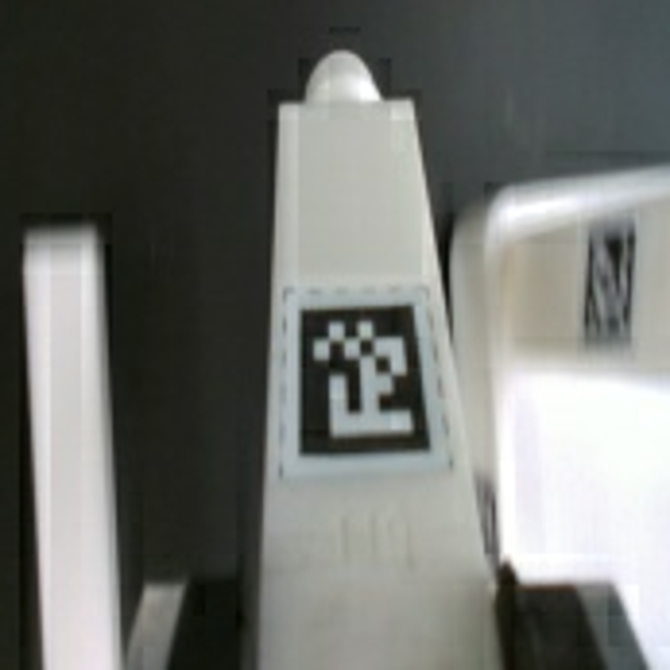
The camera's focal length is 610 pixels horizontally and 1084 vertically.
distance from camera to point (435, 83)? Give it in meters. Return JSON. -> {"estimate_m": 0.260}
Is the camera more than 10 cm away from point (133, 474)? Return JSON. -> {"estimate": true}
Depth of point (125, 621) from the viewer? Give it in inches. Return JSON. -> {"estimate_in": 8.8}
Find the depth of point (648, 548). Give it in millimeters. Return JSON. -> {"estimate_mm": 284}
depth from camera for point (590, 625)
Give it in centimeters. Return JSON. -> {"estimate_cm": 7.7}
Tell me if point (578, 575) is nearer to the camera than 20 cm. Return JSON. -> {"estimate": false}
